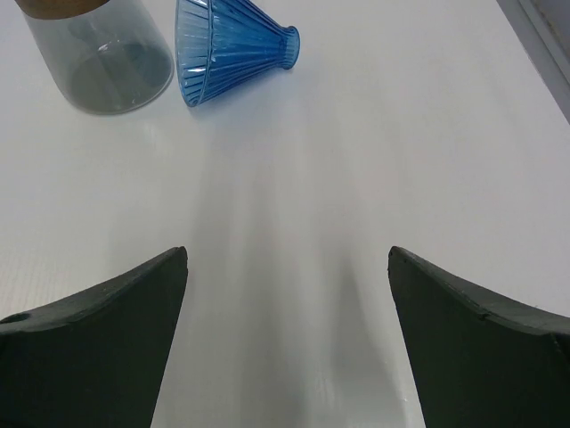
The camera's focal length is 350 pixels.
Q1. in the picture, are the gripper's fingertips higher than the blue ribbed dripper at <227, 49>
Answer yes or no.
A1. No.

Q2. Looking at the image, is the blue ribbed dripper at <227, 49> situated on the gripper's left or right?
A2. My answer: left.

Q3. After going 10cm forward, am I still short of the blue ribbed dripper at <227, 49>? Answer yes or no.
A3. yes

